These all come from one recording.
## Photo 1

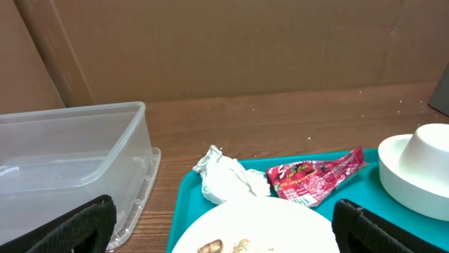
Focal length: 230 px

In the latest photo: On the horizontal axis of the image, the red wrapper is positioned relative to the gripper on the right.
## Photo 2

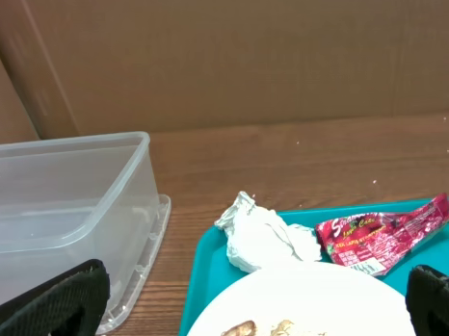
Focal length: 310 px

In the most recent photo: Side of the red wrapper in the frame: right.
